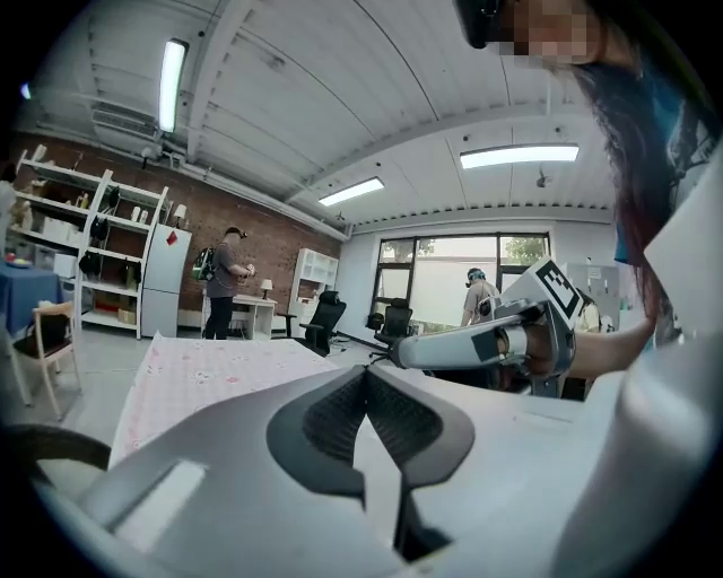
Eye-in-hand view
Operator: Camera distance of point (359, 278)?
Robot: The camera sees point (359, 278) at a depth of 165.1 inches.
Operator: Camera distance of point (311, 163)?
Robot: The camera sees point (311, 163) at a depth of 86.0 inches.
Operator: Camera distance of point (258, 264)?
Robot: The camera sees point (258, 264) at a depth of 120.4 inches.
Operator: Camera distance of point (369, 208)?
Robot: The camera sees point (369, 208) at a depth of 133.0 inches.
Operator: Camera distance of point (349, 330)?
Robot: The camera sees point (349, 330) at a depth of 161.6 inches.
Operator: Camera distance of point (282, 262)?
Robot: The camera sees point (282, 262) at a depth of 136.7 inches.
